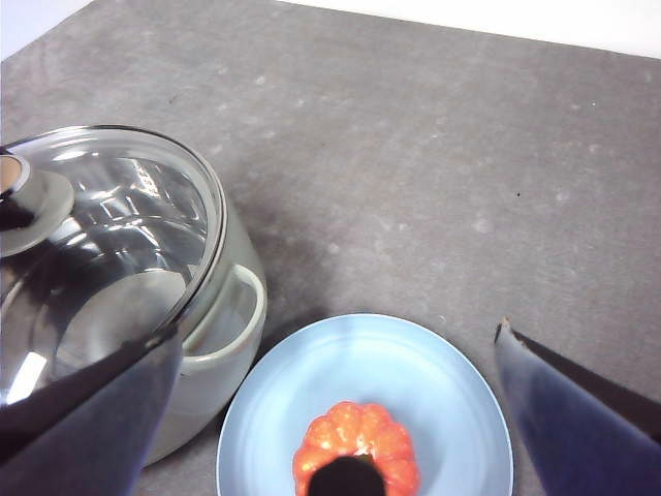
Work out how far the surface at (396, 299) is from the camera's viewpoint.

~41 centimeters

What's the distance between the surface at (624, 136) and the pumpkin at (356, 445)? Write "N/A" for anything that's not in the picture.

~43 centimeters

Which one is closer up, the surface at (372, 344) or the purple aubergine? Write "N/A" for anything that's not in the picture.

N/A

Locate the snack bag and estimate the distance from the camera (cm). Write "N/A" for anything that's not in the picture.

N/A

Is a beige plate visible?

nope

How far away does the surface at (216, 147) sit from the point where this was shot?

~55 centimeters

